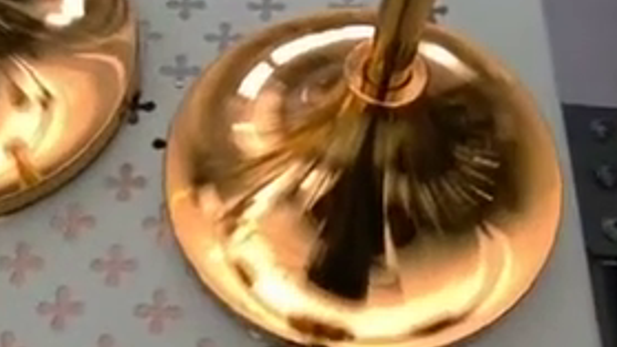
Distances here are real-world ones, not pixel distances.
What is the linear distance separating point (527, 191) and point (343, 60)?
1.48 inches

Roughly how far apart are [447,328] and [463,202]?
21mm

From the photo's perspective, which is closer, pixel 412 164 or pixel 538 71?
pixel 412 164

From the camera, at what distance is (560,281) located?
0.404ft

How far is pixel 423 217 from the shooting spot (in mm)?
117

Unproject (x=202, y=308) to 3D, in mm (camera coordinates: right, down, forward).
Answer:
(-17, 22, 114)

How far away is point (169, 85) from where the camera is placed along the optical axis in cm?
13.4

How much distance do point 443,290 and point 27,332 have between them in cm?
6.6

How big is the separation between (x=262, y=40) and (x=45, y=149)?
43mm

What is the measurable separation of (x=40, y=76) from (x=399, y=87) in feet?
0.200

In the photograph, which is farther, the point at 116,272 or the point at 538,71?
the point at 538,71

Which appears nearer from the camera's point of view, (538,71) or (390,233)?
(390,233)

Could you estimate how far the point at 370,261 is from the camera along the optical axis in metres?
0.113

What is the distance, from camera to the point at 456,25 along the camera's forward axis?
148 mm

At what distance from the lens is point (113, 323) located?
112 millimetres

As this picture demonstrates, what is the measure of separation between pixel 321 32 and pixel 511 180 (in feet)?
0.139

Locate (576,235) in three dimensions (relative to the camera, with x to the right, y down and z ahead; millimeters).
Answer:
(45, 11, 127)

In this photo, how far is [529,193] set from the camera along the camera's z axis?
0.402ft

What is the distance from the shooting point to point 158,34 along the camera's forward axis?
140 mm

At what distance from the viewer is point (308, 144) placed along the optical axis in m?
0.119

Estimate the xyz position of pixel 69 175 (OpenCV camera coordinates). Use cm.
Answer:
(-4.2, 0.0, 12.3)
